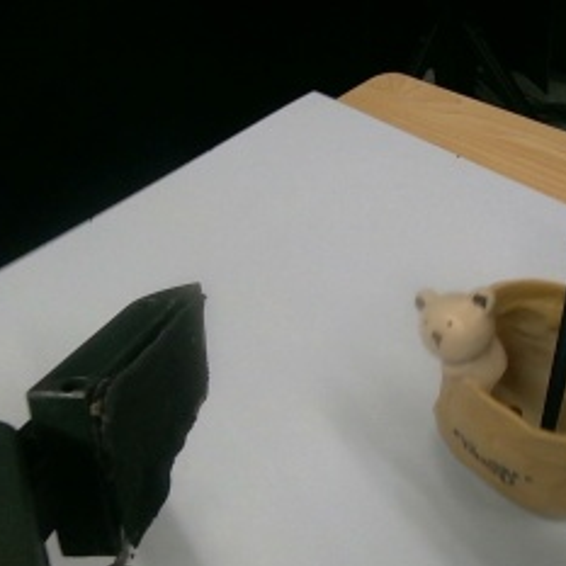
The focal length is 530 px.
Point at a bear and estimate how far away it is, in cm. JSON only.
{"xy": [457, 312], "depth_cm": 18.5}
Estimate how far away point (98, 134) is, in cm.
85.6
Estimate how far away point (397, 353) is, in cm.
30.3
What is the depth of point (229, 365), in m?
0.32
